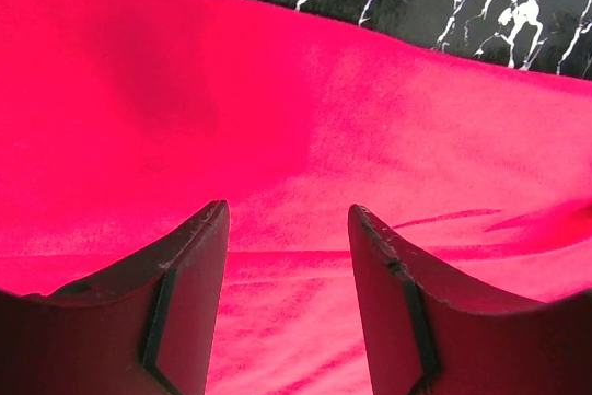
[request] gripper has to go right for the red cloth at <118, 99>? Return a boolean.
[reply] false
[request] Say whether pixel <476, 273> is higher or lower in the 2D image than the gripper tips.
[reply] lower
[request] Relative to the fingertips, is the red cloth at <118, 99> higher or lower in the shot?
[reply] higher
